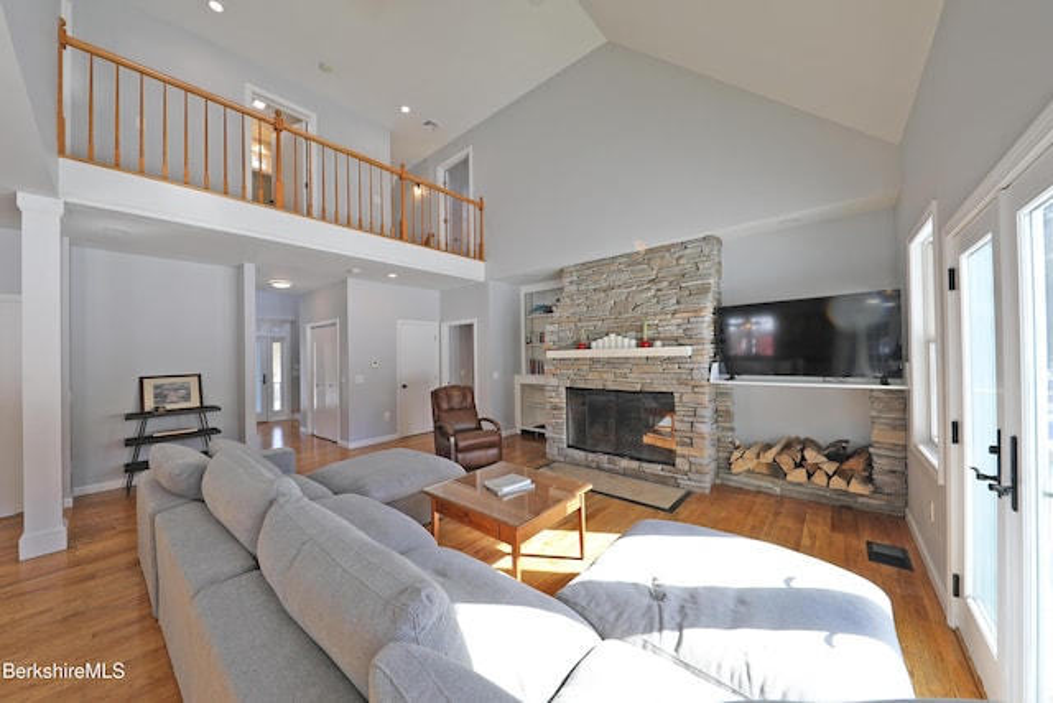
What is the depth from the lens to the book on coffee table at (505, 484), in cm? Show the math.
Edges: (488, 491), (532, 479)
Real size across the line of sight ≈ 29.5 cm
Size in pixels = sqrt((532 - 488)^2 + (491 - 479)^2) = 46 px
Focal length ≈ 390 px
Depth = focal length * real size / size in pixels = 390 * 29.5 / 46 = 250.1 cm
